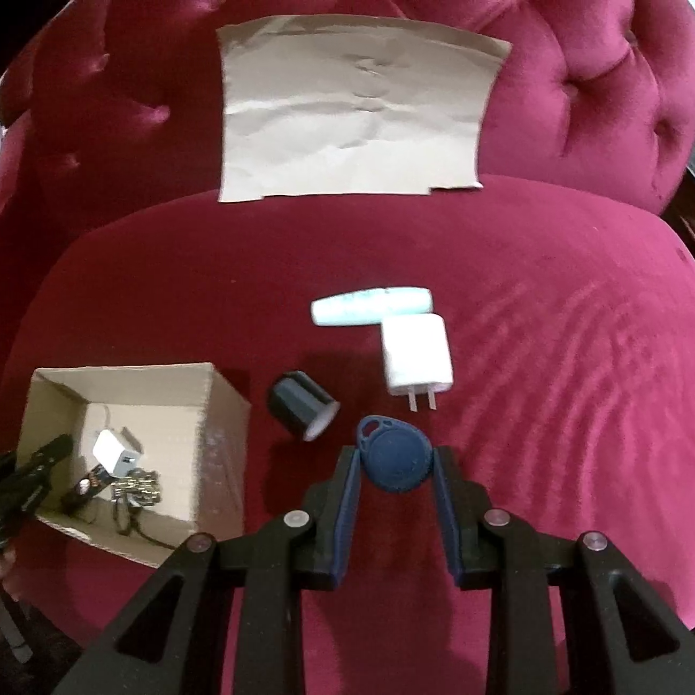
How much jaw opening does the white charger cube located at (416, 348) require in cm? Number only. 4.4
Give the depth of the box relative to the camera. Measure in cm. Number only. 21.3
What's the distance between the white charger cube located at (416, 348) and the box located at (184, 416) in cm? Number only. 18.3
